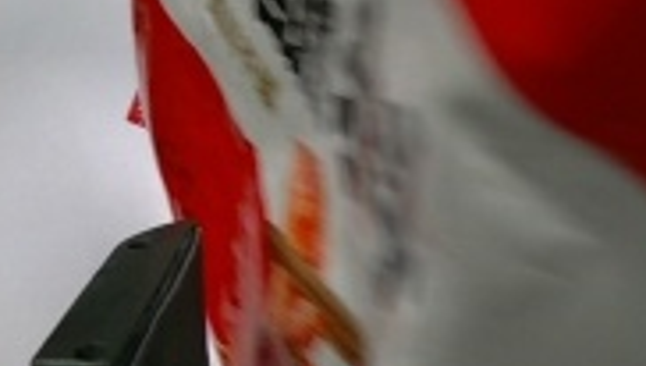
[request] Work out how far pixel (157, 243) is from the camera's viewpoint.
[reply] 9.7 centimetres.
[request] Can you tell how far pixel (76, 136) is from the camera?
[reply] 26.9 centimetres.
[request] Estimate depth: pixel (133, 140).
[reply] 26.6 centimetres.
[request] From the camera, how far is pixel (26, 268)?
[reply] 23.0 centimetres.
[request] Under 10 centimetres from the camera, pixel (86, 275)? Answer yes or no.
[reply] No.
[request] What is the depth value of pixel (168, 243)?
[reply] 9.7 centimetres.
